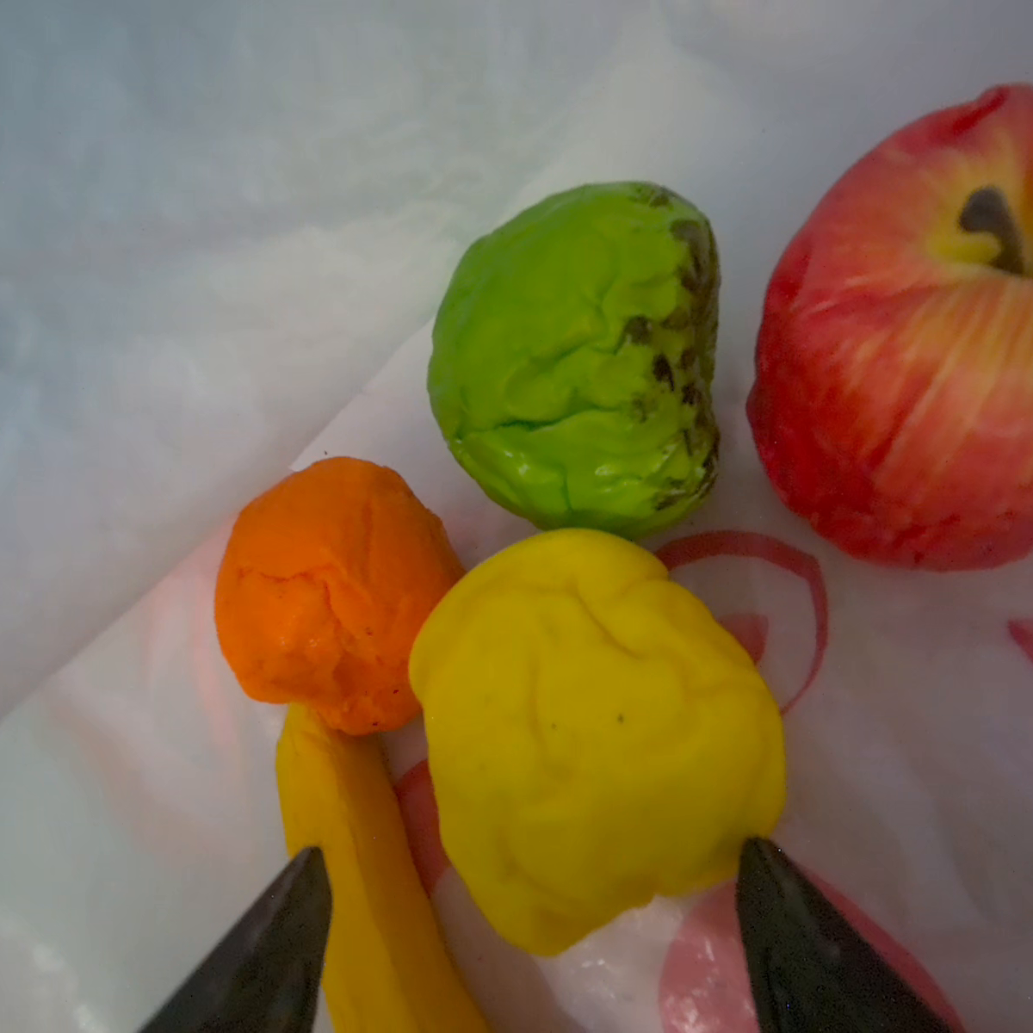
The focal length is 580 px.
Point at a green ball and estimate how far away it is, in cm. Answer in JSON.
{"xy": [579, 358], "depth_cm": 10.1}
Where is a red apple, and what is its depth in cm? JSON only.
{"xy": [1001, 330], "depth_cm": 7.5}
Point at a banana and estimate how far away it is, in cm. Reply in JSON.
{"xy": [355, 859], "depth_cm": 13.9}
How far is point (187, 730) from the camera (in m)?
0.228
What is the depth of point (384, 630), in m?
0.136
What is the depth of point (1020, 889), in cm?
10.6
